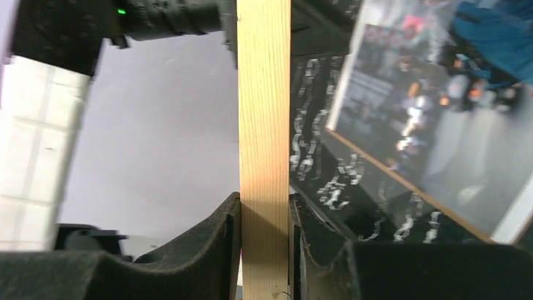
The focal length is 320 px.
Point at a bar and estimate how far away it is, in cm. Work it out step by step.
Position in the image: (263, 92)
Edge pixels: (239, 158), (288, 157)
Apparent span = sqrt((288 - 239)^2 + (158 - 157)^2) = 49 px
Physical span ≈ 1.9 cm
Depth = focal length * physical span / apparent span = 320 * 1.9 / 49 = 12.4 cm
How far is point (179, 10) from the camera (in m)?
0.267
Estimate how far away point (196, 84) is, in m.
0.614
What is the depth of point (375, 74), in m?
0.439
